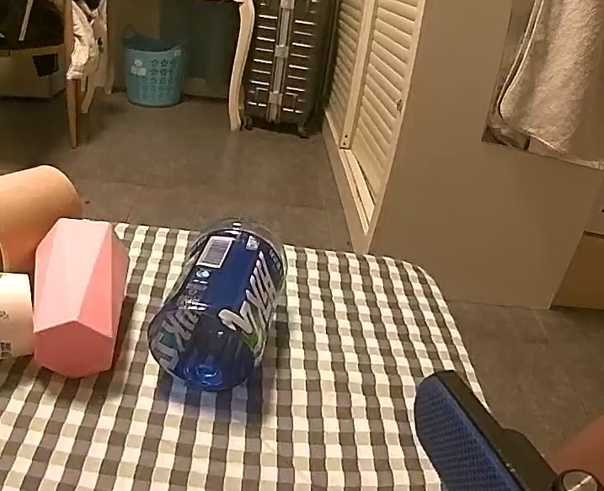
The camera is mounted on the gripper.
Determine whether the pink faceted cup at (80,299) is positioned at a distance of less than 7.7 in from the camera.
no
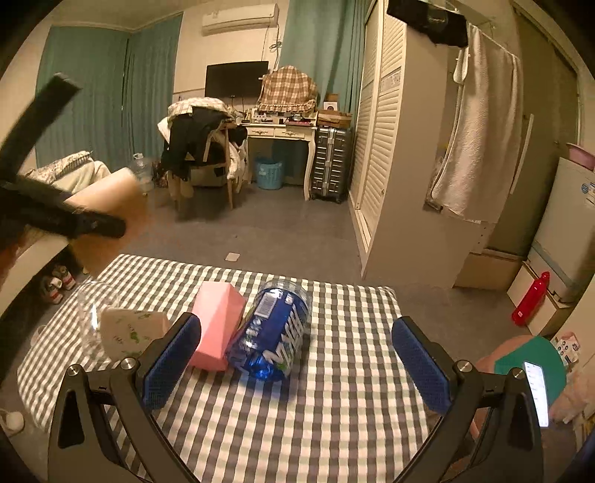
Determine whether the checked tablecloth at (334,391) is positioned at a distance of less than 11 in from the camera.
yes
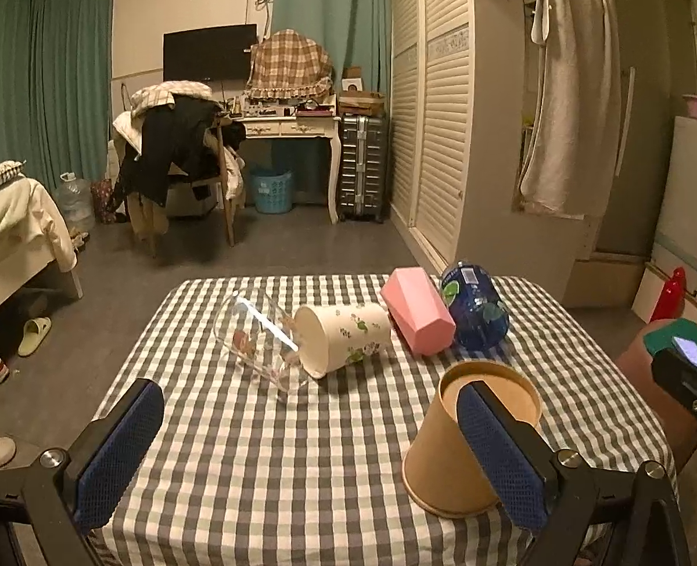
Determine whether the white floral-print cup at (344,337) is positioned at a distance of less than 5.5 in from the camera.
no
